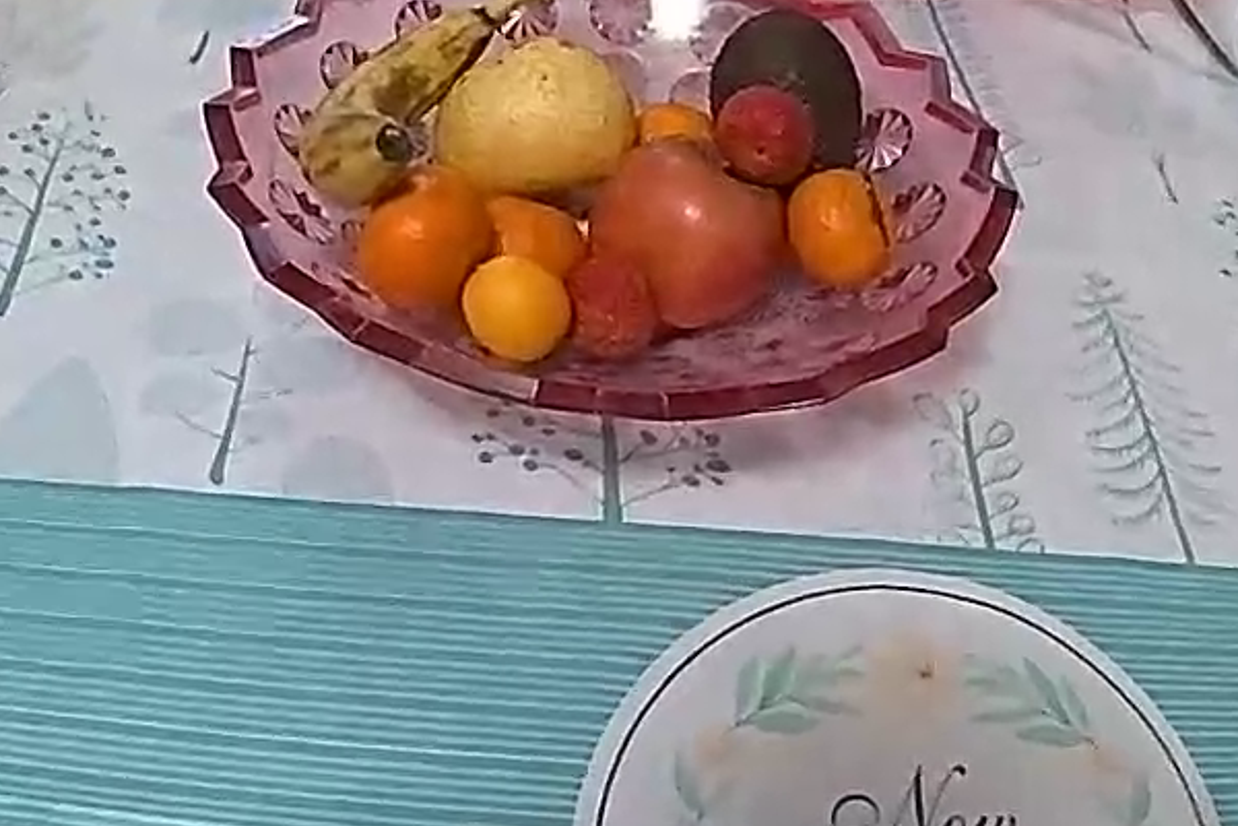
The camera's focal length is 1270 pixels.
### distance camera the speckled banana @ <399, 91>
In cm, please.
About 43.0 cm

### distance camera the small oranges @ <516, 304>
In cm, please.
About 39.2 cm

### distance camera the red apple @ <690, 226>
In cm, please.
About 40.5 cm

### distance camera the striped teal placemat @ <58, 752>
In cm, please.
About 35.0 cm

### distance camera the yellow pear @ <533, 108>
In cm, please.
About 42.1 cm

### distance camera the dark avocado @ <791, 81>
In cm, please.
About 42.2 cm

